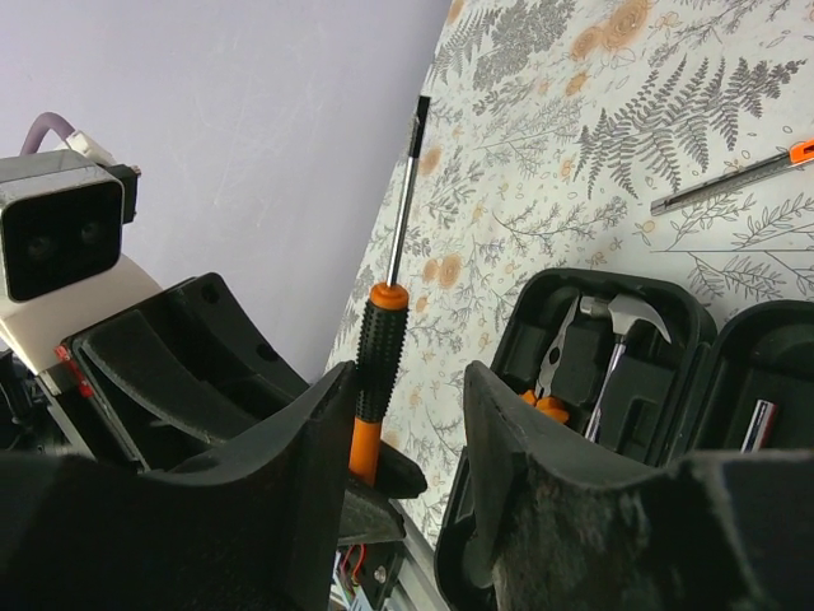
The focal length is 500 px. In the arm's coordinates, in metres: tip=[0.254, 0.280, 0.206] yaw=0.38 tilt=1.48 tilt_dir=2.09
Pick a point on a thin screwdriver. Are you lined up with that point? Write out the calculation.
Thin screwdriver: at (377, 359)
Where the gripper would land if it went straight down: (409, 373)
Gap right in the picture ≈ 0.001 m
Gap up in the picture ≈ 0.001 m
Picture right, in the arm's axes = (cos(yaw), sin(yaw)) = (cos(0.38), sin(0.38)) = (0.929, 0.371)
Picture up, in the arm's axes = (-sin(yaw), cos(yaw)) = (-0.371, 0.929)
Move = gap right × picture right + gap up × picture up = 0.001 × (0.929, 0.371) + 0.001 × (-0.371, 0.929) = (0.001, 0.001) m
Target = tip + move = (0.254, 0.280) + (0.001, 0.001) = (0.255, 0.281) m
Distance to move = √(0.001² + 0.001²) = 0.001 m
Lined up (within 0.02 m)? 0.001 < 0.02, so yes
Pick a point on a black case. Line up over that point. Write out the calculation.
Black case: at (682, 395)
Where the gripper would land if it went straight down: (409, 373)
Gap right in the picture ≈ -0.009 m, after correcting for the viewing angle (in raw pixels, the point is right of the landing spot)
Gap up in the picture ≈ 0.028 m, after correcting for the viewing angle (in raw pixels, the point is below the landing spot)
Picture right, in the arm's axes = (cos(yaw), sin(yaw)) = (cos(0.38), sin(0.38)) = (0.929, 0.371)
Picture up, in the arm's axes = (-sin(yaw), cos(yaw)) = (-0.371, 0.929)
Move = gap right × picture right + gap up × picture up = -0.009 × (0.929, 0.371) + 0.028 × (-0.371, 0.929) = (-0.019, 0.023) m
Target = tip + move = (0.254, 0.280) + (-0.019, 0.023) = (0.235, 0.303) m
Distance to move = √((-0.019)² + 0.023²) = 0.030 m
Lined up before moving (within 0.02 m)? 0.030 ≥ 0.02, so no
